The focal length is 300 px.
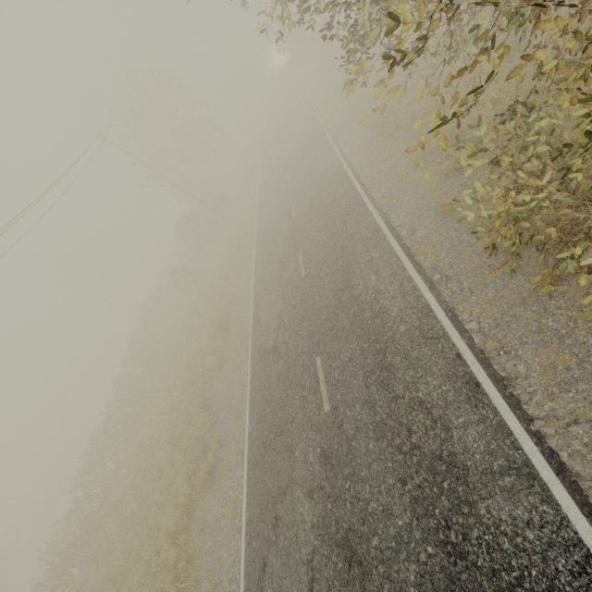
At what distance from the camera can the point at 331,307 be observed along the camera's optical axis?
978 cm

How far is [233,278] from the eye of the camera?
18625 millimetres

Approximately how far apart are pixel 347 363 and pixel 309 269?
503 centimetres

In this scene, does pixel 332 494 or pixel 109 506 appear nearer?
pixel 332 494

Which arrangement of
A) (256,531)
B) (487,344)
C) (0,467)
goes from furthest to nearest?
(0,467), (256,531), (487,344)

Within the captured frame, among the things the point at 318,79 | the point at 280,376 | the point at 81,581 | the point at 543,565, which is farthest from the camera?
the point at 318,79

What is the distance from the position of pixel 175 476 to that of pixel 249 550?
208 inches

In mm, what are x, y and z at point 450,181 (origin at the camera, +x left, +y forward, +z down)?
(-4707, 8992, -3470)

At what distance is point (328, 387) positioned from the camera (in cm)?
812

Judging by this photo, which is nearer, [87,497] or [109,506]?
[109,506]

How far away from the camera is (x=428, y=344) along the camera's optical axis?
21.9 feet

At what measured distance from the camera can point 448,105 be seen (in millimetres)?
11398

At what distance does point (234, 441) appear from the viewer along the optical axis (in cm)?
1029

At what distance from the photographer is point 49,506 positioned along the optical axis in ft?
87.8

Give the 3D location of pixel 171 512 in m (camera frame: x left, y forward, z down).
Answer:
(4.52, 10.74, 7.87)

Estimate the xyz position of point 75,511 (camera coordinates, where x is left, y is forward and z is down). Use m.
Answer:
(12.32, 16.53, 12.06)

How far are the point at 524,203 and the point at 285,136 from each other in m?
27.1

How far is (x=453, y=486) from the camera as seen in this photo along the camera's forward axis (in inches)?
197

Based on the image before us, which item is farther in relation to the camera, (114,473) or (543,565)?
(114,473)

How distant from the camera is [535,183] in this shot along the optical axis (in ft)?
13.2

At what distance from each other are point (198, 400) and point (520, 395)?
453 inches
